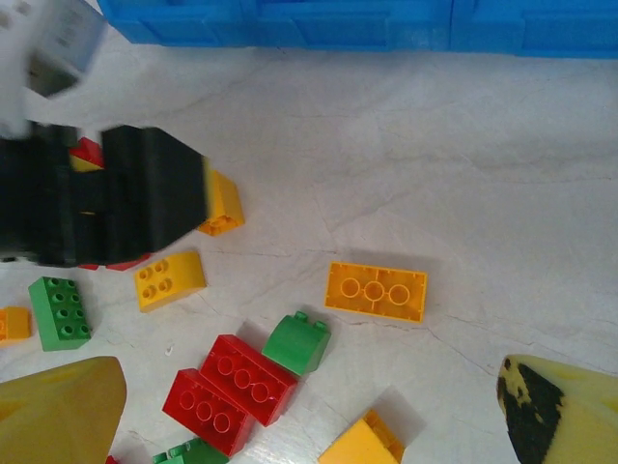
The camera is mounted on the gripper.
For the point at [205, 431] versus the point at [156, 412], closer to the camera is the point at [205, 431].
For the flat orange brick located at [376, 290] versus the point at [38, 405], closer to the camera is the point at [38, 405].
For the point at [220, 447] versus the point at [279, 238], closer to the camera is the point at [220, 447].
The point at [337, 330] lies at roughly 27 centimetres from the camera.
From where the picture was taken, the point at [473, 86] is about 28 centimetres away.
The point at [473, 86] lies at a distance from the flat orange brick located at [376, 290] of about 17 centimetres.
